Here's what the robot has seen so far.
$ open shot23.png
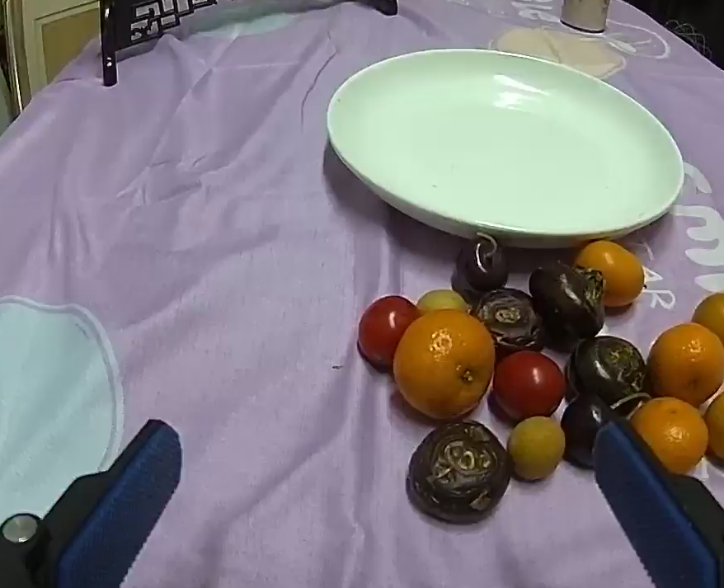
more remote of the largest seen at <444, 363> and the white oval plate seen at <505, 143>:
The white oval plate
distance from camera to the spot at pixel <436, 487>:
17.5 centimetres
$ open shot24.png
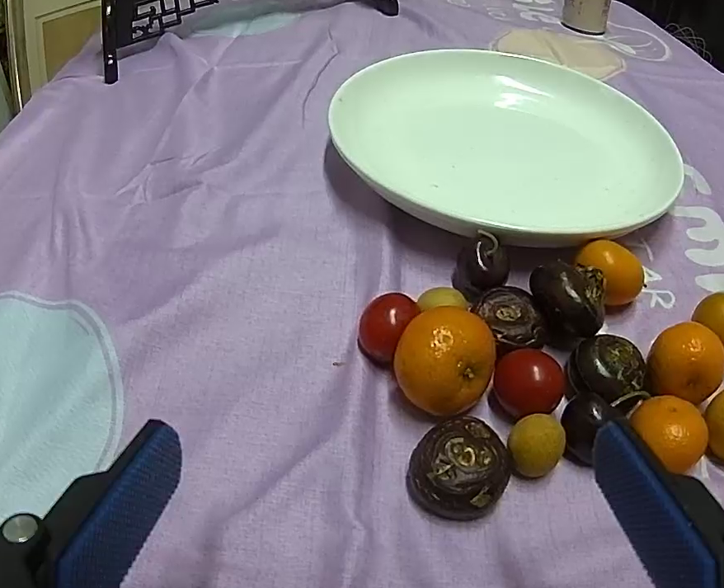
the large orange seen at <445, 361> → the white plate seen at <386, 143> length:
20.6 centimetres
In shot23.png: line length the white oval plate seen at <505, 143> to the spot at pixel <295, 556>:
30.8 centimetres
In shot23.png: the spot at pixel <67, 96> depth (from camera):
48.0 centimetres
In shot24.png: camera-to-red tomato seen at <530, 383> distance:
20.0 centimetres
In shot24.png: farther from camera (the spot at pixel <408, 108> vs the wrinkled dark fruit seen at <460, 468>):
The spot at pixel <408, 108>
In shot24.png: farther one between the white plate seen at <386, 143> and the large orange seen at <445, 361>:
The white plate
